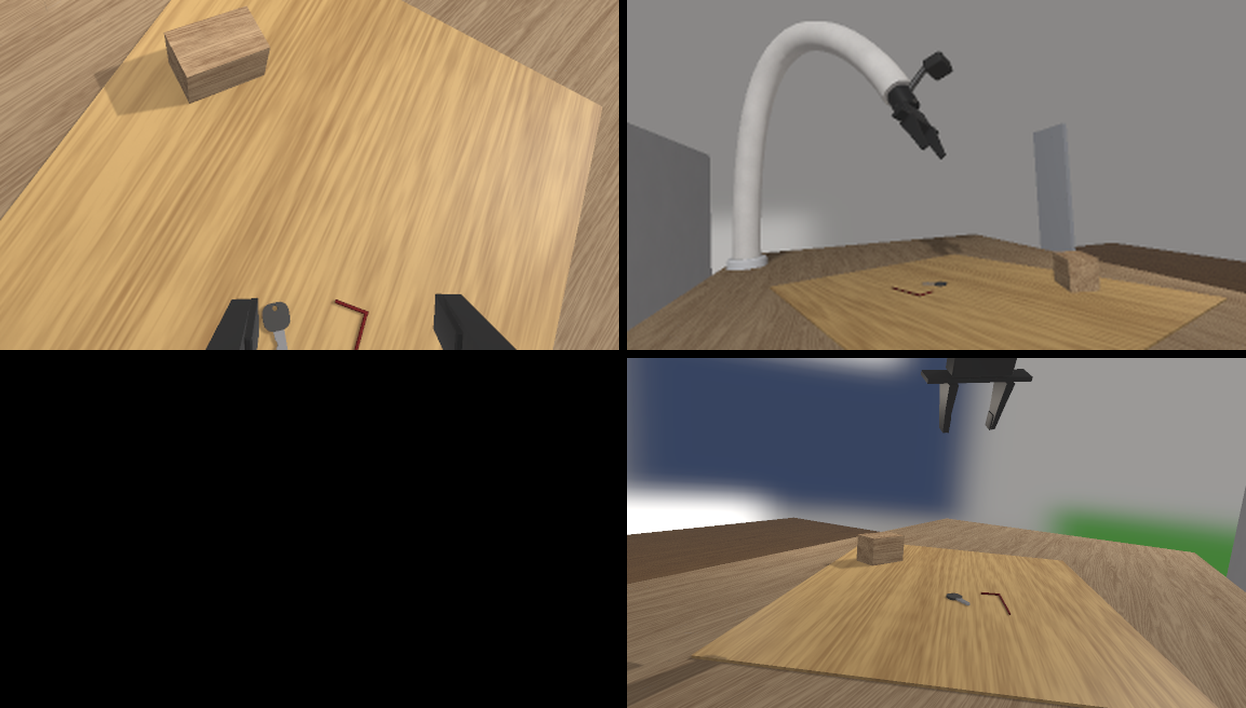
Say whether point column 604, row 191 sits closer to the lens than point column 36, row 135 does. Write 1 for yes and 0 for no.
0
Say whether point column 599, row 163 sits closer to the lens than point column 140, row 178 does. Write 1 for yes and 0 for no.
0
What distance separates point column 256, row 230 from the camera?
37.9cm
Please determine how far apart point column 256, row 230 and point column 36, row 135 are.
18.7cm
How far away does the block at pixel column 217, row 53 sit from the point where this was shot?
36.6cm
